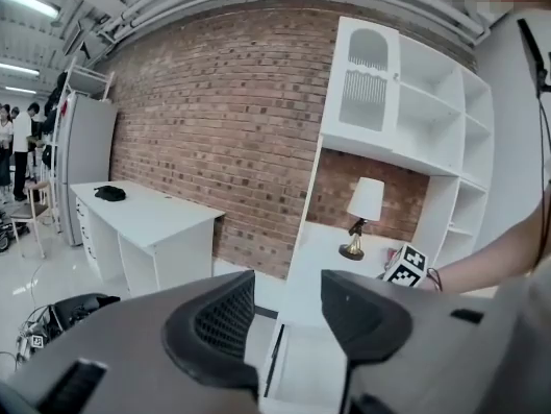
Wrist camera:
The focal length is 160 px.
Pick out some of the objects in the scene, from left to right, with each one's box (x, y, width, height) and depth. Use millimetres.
white table lamp: [339, 177, 45, 84]; 652 mm
black and white marker cube: [383, 244, 45, 43]; 241 mm

